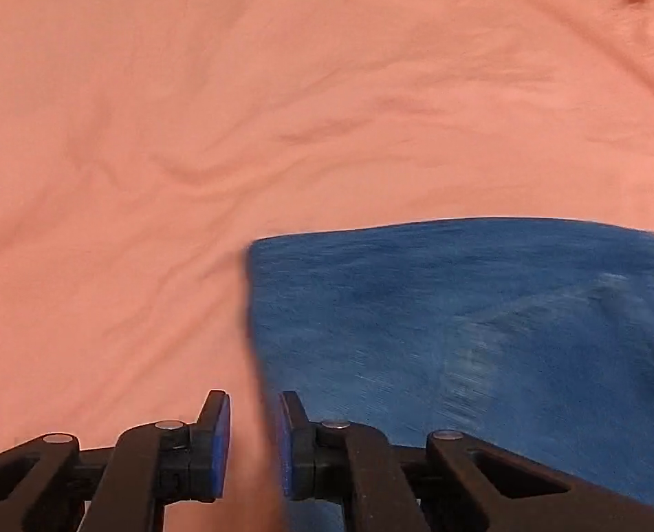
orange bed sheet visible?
Yes.
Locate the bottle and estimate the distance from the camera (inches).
Bottle not found.
